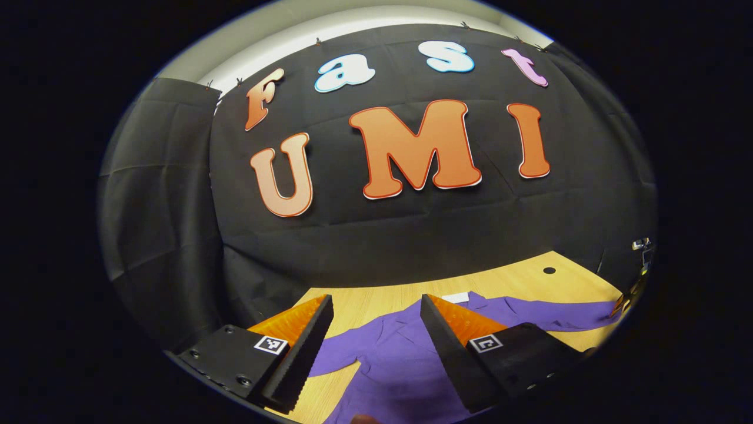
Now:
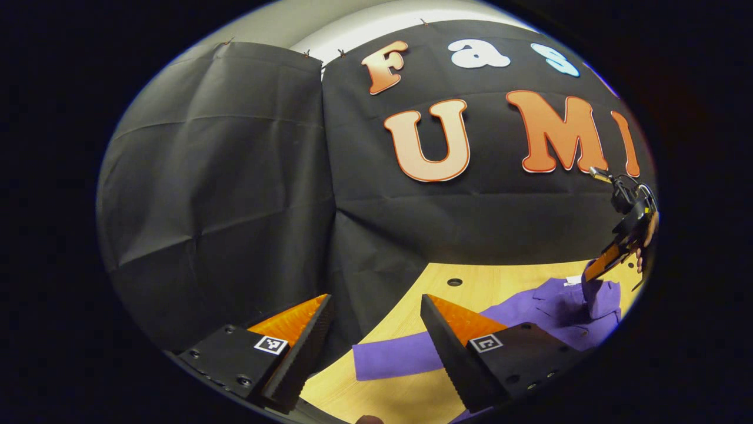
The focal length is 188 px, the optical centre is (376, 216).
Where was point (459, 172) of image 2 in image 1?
[306, 206]
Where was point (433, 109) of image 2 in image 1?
[283, 146]
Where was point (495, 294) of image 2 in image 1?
[360, 317]
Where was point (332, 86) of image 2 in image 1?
[219, 121]
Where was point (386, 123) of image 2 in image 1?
[251, 162]
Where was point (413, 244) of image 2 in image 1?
[291, 272]
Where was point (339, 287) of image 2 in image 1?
[241, 313]
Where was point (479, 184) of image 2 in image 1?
[328, 216]
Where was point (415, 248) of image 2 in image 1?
[294, 276]
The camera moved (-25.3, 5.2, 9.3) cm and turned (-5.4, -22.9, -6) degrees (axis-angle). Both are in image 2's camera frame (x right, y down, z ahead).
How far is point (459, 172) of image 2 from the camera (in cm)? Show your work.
Same point in image 1: (306, 206)
Lens distortion: too large to triangulate
Estimated depth ≈ 58.6 cm
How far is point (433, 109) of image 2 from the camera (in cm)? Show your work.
Same point in image 1: (283, 146)
Lens distortion: too large to triangulate
Estimated depth ≈ 54.7 cm
